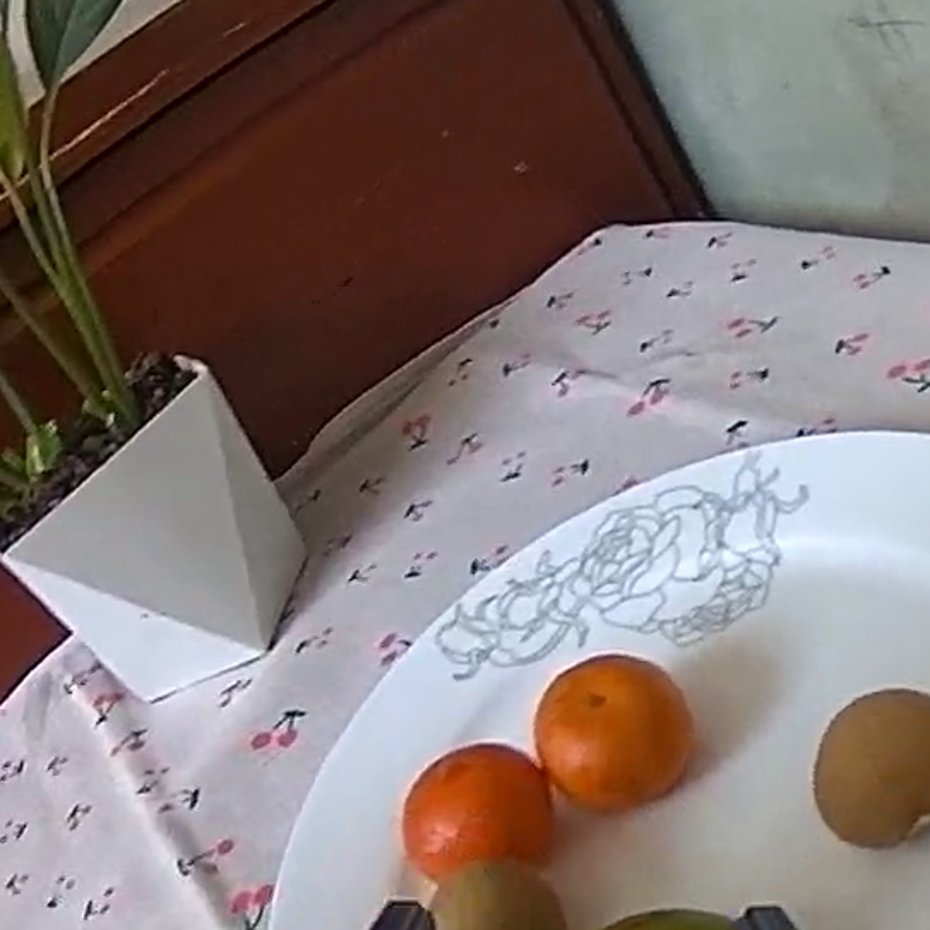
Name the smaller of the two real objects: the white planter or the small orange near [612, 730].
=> the small orange
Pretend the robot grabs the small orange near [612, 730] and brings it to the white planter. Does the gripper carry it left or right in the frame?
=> left
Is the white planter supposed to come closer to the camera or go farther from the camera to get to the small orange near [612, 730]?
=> closer
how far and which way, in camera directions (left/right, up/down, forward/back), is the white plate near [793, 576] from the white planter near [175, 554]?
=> 17.4 centimetres to the right, 1.1 centimetres down and 8.5 centimetres back
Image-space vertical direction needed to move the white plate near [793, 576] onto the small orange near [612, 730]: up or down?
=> down
